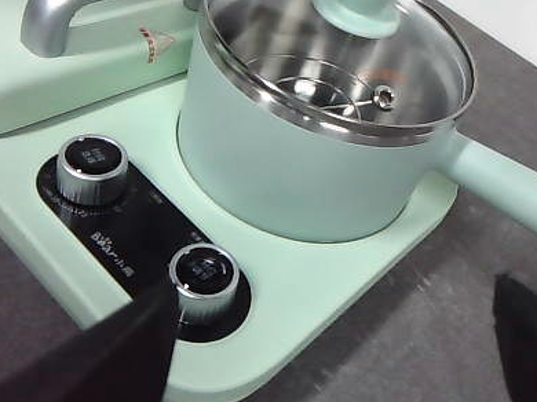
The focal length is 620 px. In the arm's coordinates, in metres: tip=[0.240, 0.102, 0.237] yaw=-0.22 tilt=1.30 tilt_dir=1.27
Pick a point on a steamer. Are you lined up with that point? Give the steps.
Steamer: at (299, 167)
Going straight down, the gripper lands: below the picture
Offset right in the picture: about 0.009 m
Offset up in the picture: about 0.160 m
Picture right, in the arm's axes = (cos(yaw), sin(yaw)) = (cos(-0.22), sin(-0.22)) = (0.976, -0.218)
Picture up, in the arm's axes = (-sin(yaw), cos(yaw)) = (0.218, 0.976)
Move = offset right * picture right + offset up * picture up = 0.009 * (0.976, -0.218) + 0.160 * (0.218, 0.976) = (0.044, 0.154) m
New position = tip + move = (0.240, 0.102) + (0.044, 0.154) = (0.284, 0.256) m
Length of the move = sqrt(0.044^2 + 0.154^2) = 0.160 m
Lined up (within 0.02 m)? 0.160 >= 0.02, so no
